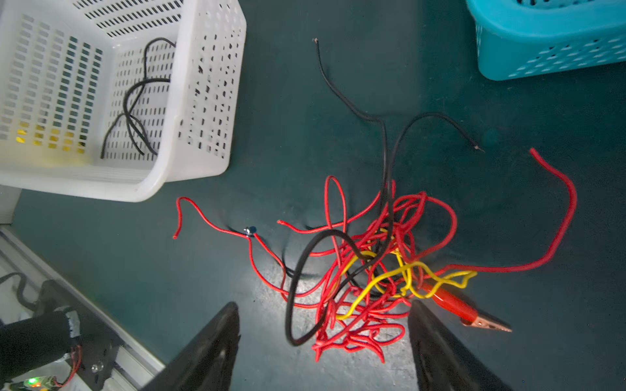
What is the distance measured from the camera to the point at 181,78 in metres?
0.166

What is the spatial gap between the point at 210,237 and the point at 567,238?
0.340 metres

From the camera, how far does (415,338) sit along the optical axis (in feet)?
0.261

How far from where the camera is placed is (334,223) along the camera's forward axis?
8.75 inches

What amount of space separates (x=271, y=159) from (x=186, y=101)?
0.102m

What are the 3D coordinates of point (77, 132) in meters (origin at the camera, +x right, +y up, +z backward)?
(-0.383, 0.082, -0.341)

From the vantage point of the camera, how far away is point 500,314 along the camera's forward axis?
0.565 feet

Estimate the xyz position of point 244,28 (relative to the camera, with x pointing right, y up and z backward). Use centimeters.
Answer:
(-9.9, 18.8, -27.6)

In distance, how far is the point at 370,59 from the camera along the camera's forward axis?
0.228 metres

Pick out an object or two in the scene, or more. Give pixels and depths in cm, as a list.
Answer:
- red clip (454, 305): 17.3 cm

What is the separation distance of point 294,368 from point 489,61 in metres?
0.309

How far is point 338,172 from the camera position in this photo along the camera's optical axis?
0.744ft

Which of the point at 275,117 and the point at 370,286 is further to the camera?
the point at 275,117

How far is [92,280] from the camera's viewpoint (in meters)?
0.338

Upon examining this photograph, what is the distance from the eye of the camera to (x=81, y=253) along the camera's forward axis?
354mm

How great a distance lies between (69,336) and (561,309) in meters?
0.562

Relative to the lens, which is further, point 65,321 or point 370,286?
point 65,321

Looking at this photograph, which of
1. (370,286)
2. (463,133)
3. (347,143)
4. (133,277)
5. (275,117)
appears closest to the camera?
(370,286)
